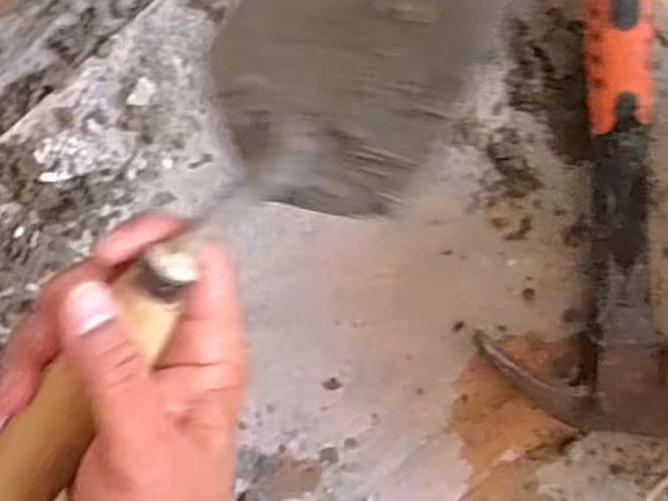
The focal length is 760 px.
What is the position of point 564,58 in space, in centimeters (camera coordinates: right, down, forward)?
(11.2, -9.6, 37.9)

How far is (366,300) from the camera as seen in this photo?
0.41m

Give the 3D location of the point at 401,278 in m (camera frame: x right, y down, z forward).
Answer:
(0.034, 0.013, 0.407)

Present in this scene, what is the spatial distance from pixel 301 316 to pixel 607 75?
0.19 m

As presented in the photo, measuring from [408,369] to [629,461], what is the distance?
119mm

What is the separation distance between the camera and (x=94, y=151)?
40.3cm

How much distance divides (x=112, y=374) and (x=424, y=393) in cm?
21.9

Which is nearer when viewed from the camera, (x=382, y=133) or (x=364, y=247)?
(x=382, y=133)

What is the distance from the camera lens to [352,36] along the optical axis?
0.779ft

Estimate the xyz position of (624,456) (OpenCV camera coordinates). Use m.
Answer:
(0.145, 0.102, 0.418)

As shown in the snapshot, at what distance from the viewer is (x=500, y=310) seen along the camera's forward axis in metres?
0.41

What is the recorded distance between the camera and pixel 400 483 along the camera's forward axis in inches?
16.64

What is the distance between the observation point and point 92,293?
9.20 inches

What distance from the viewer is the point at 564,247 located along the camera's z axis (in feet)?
1.31

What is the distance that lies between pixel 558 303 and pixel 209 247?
21.6 cm

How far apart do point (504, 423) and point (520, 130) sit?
0.15 meters

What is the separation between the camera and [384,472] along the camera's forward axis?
423mm

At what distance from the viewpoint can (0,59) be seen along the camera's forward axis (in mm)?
406

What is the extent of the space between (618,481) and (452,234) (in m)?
0.15

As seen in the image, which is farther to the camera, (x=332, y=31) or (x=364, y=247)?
(x=364, y=247)
